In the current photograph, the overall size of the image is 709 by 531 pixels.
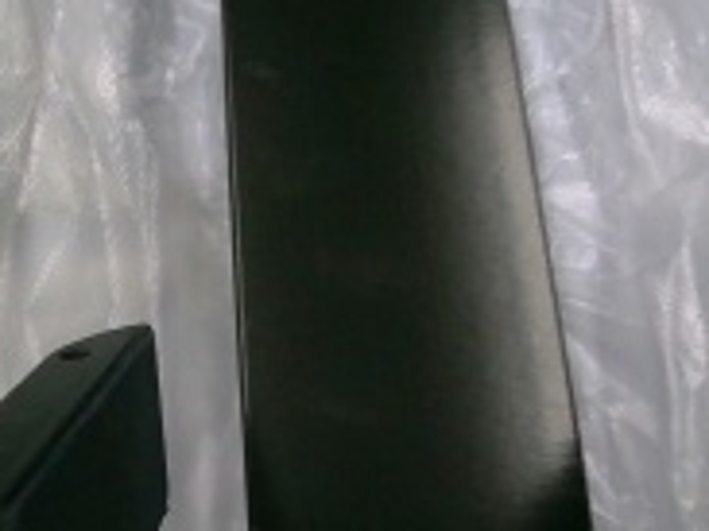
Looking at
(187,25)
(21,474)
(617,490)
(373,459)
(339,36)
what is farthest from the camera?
(187,25)

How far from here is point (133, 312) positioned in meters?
0.167

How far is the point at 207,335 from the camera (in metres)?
0.171

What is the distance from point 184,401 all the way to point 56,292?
0.032 meters

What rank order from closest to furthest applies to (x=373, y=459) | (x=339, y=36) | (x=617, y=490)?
(x=373, y=459)
(x=339, y=36)
(x=617, y=490)

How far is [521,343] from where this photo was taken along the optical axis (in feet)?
0.403

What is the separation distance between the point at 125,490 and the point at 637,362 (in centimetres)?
12.1

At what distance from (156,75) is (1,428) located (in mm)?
127

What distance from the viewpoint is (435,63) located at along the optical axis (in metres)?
0.137

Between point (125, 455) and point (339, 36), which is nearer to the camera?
point (125, 455)

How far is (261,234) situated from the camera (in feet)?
0.416

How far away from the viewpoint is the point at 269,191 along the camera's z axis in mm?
129

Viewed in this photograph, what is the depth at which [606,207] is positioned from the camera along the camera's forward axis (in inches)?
7.37

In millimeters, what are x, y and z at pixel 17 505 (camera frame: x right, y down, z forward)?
(-26, 19, 65)

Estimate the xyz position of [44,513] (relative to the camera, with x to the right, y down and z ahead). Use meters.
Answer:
(-0.026, 0.021, 0.069)

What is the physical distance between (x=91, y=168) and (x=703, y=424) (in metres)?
0.135

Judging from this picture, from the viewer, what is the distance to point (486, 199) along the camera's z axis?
130 mm

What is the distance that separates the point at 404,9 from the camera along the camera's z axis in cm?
14.0

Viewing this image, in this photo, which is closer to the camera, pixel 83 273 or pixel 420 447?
pixel 420 447

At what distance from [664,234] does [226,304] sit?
96 mm

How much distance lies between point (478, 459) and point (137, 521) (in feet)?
0.161

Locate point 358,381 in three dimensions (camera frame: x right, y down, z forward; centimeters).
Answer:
(0.1, 1.7, 12.0)

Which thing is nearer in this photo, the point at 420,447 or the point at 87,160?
the point at 420,447
